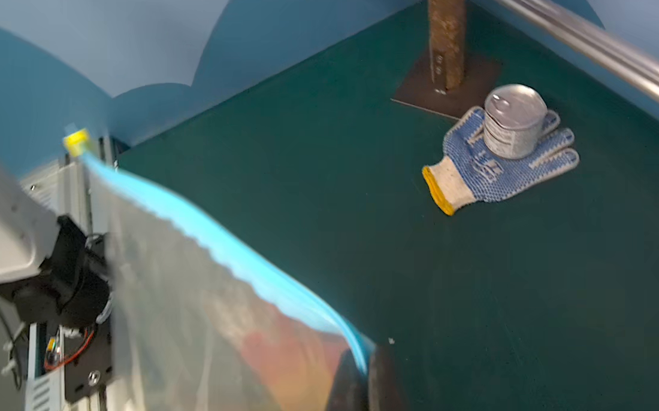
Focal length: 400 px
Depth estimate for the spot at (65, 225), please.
0.468 meters
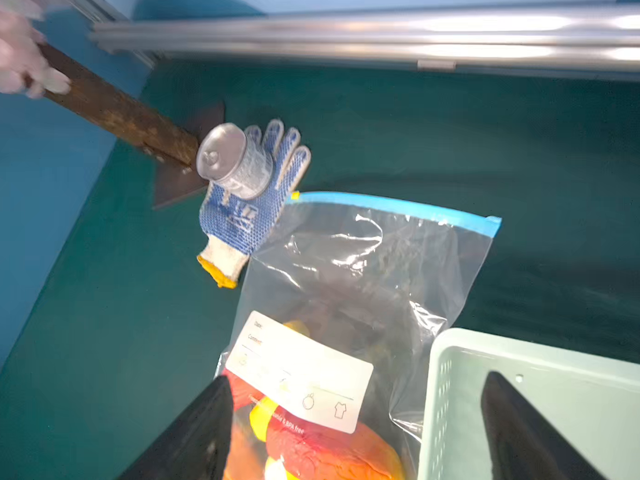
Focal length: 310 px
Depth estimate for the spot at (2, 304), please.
0.621 meters
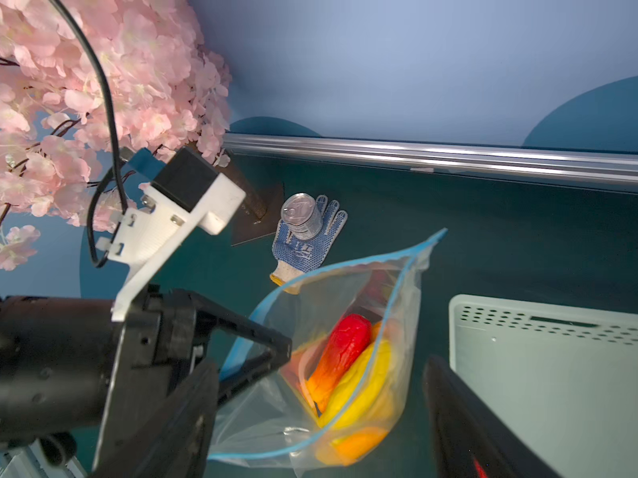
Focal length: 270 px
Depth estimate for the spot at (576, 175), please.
0.405 meters
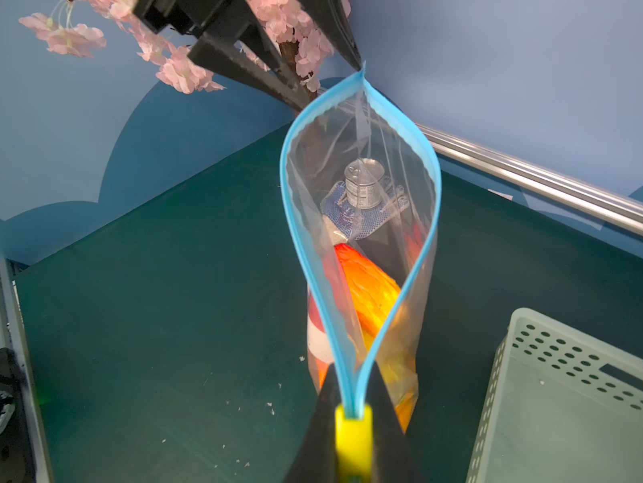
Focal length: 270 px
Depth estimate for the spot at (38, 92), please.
0.487 meters
